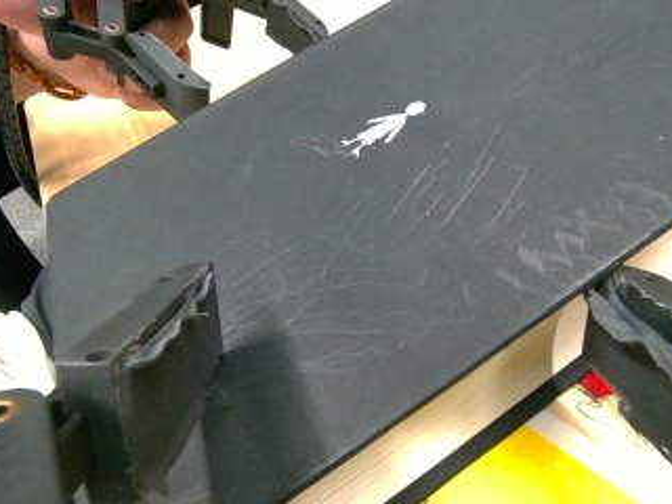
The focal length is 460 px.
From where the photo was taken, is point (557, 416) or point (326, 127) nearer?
point (557, 416)

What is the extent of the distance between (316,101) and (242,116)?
28 millimetres

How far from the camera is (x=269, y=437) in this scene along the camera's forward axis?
81 millimetres

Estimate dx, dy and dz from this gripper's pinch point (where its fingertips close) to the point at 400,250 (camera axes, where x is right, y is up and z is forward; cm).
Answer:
(-0.3, 0.7, -1.7)

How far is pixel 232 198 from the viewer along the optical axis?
0.13 meters

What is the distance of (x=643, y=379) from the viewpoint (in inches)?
2.55

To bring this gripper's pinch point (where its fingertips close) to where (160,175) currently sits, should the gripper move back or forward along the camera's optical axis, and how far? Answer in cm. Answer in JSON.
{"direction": "forward", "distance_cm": 4.5}

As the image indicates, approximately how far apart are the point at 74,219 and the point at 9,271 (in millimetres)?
429

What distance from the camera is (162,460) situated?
6.5 centimetres

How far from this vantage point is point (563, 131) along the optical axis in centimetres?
10.0

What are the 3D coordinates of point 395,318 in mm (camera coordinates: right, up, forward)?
(11, -13, 86)

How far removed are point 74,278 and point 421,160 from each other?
0.323 feet

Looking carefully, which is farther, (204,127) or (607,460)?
(204,127)

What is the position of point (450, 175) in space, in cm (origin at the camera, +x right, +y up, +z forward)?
(2.6, 1.7, 10.2)

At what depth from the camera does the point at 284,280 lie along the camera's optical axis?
0.10 m

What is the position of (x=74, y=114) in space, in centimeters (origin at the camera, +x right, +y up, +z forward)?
(-23.3, 12.3, 42.2)

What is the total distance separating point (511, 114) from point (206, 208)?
3.34 inches

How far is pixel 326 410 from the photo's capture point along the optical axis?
0.263 ft

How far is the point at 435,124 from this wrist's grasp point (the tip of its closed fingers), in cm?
4.1

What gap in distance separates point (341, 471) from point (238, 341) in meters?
0.03

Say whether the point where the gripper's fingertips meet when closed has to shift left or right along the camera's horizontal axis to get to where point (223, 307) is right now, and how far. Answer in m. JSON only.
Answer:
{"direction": "left", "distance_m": 0.041}

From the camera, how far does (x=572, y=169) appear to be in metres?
0.09

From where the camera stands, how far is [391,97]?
5.38 inches

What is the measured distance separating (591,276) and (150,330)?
7.2 centimetres

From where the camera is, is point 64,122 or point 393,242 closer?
point 393,242

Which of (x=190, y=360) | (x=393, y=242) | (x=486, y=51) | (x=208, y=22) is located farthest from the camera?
(x=208, y=22)

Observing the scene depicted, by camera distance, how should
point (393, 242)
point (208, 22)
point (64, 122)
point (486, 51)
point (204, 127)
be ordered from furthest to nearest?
point (64, 122), point (208, 22), point (204, 127), point (486, 51), point (393, 242)
